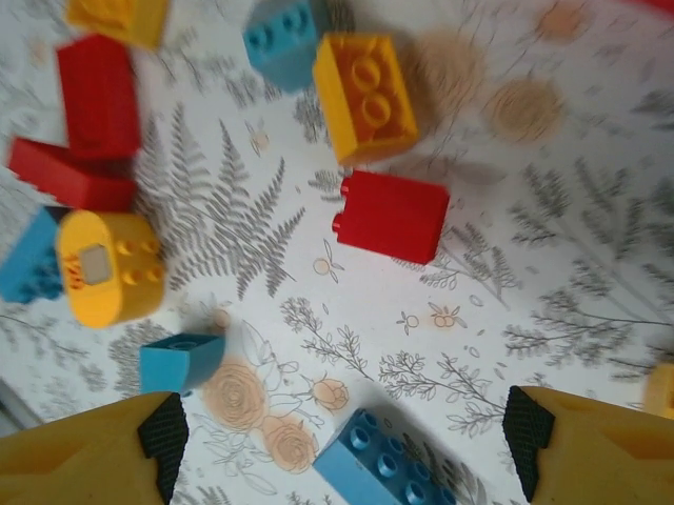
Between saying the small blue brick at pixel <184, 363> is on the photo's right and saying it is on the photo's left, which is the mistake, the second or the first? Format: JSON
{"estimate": "the first"}

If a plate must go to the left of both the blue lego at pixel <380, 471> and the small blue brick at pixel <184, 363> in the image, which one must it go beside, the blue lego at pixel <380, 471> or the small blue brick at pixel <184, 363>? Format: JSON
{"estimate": "the small blue brick"}

